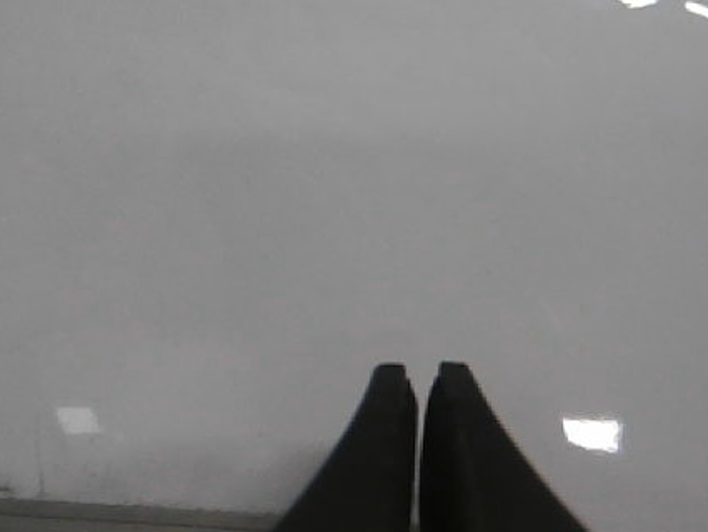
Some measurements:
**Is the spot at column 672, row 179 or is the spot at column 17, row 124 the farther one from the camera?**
the spot at column 17, row 124

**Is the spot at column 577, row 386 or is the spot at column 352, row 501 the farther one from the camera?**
the spot at column 577, row 386

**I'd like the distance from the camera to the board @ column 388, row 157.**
157 mm

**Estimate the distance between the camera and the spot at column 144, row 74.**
167 mm

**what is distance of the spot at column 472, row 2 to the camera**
155 mm

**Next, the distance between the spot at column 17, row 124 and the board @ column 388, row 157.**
75 mm

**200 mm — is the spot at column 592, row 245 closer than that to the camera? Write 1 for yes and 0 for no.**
1

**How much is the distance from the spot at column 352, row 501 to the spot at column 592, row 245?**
86 mm

